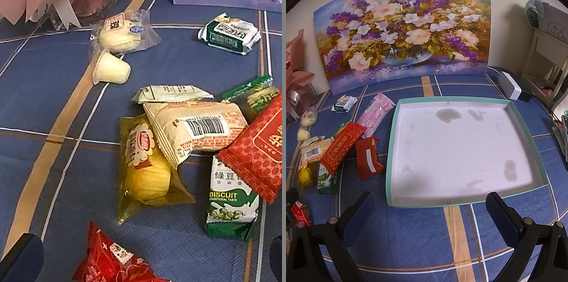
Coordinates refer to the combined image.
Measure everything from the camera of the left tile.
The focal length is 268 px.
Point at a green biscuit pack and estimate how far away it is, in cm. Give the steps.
Pixel: (230, 204)
Opposite edges: (208, 196), (260, 201)
Apparent size = √((260 − 208)² + (201 − 196)²) = 52 px
Actual size ≈ 4.2 cm
Distance from the camera = focal length × actual size ÷ apparent size = 268 × 4.2 ÷ 52 = 21.6 cm
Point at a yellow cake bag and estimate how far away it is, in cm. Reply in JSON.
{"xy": [148, 169], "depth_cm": 21.2}
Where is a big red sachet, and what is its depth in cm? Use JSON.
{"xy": [278, 139], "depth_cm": 21.2}
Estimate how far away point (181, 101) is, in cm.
22.9
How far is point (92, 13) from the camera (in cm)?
42.4
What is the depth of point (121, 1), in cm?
46.5
